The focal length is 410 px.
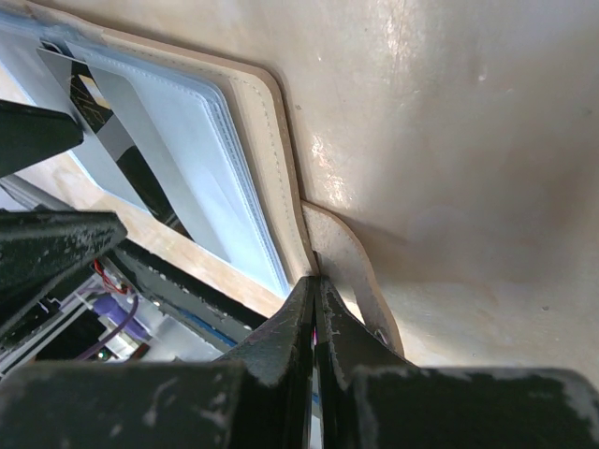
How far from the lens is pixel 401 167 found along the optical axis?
83 millimetres

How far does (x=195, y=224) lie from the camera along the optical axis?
6.56 inches

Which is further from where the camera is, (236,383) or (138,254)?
(138,254)

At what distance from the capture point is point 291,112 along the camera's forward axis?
0.094m

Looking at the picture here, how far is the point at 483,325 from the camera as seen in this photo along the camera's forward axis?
0.104 metres

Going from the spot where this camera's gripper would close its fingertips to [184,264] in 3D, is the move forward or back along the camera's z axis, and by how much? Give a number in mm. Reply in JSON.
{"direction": "forward", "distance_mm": 122}

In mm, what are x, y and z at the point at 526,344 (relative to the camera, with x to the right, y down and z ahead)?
(57, 30, 98)

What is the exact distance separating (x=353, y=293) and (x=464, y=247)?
49mm

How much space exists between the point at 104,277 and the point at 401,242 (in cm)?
49.6

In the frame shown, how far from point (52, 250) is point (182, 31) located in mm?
82

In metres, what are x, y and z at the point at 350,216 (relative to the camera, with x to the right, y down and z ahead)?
(0.014, -0.002, 0.108)

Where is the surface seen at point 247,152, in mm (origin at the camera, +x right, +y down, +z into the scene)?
(-14, -19, 109)

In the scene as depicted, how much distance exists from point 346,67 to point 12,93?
0.241m

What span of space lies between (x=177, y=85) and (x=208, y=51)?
12mm

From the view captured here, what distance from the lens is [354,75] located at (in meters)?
0.075

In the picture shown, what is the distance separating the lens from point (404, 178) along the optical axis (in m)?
0.085

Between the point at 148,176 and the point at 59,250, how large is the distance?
4.1cm

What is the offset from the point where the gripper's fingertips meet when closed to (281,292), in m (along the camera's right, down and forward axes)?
(-0.013, 0.006, 0.015)

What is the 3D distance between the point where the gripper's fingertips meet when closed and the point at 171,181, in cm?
6.4

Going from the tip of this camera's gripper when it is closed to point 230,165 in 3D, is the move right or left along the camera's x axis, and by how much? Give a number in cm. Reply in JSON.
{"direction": "left", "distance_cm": 2.5}

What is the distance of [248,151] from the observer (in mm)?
108

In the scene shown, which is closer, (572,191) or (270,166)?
(572,191)

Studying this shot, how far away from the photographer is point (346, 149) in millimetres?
90

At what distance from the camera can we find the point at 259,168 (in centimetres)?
11.1

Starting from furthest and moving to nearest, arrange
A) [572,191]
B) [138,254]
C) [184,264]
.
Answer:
[138,254] > [184,264] > [572,191]

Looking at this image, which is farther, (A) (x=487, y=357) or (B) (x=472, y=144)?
(A) (x=487, y=357)

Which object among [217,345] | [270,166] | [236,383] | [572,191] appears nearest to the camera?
[236,383]
